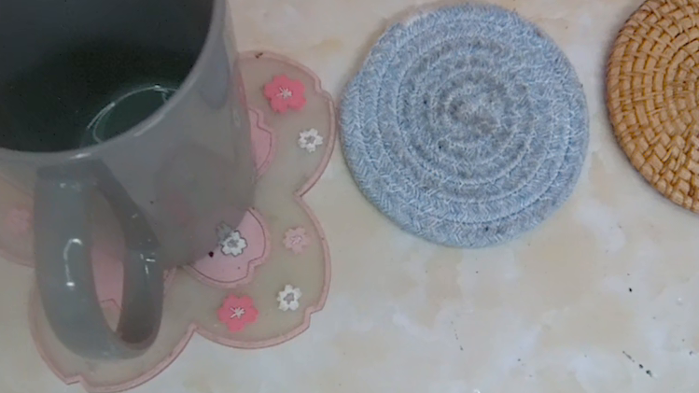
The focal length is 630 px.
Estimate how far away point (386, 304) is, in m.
0.26
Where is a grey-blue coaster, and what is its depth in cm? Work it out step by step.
Position in the image: (465, 121)
Endpoints: (373, 44), (560, 207)
Size in the image = sqrt((560 - 373)^2 + (207 - 44)^2) = 248 px
Real size: about 10.5 cm
Depth = focal length * real size / size in the image = 630 * 10.5 / 248 = 26.7 cm
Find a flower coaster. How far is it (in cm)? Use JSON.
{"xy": [250, 266], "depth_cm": 25.7}
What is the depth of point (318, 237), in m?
0.26
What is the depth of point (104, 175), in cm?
15.3
